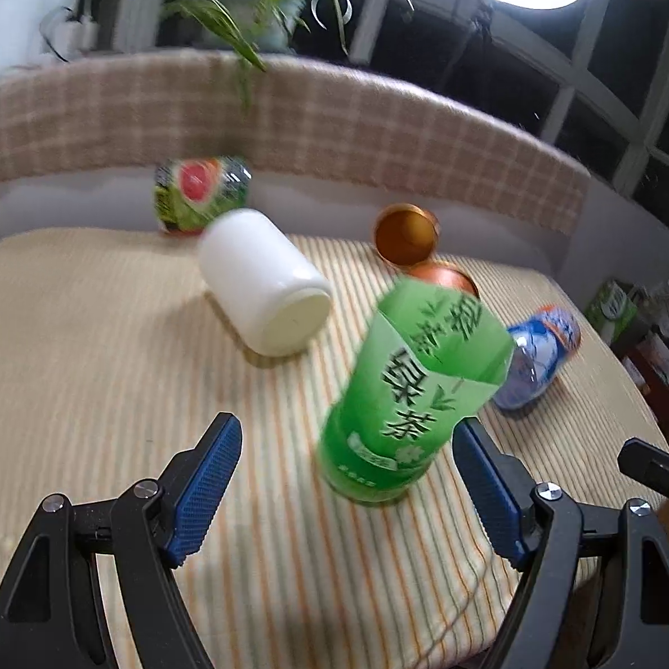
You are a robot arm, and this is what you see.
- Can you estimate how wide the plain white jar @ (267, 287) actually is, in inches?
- 2.7 in.
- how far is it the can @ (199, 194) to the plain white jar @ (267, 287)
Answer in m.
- 0.165 m.
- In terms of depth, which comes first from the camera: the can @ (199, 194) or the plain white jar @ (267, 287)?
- The plain white jar.
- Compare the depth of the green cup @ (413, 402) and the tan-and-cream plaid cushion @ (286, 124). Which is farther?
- The tan-and-cream plaid cushion.
